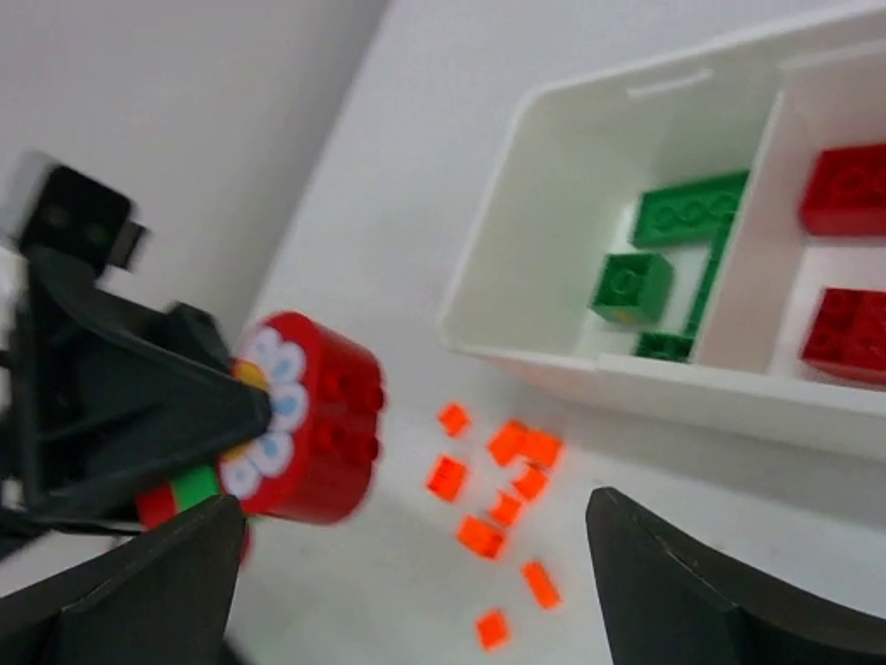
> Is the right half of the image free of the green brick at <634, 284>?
no
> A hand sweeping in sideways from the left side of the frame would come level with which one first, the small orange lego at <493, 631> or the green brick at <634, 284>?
the small orange lego
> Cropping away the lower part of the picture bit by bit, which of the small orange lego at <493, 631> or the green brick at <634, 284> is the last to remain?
the green brick
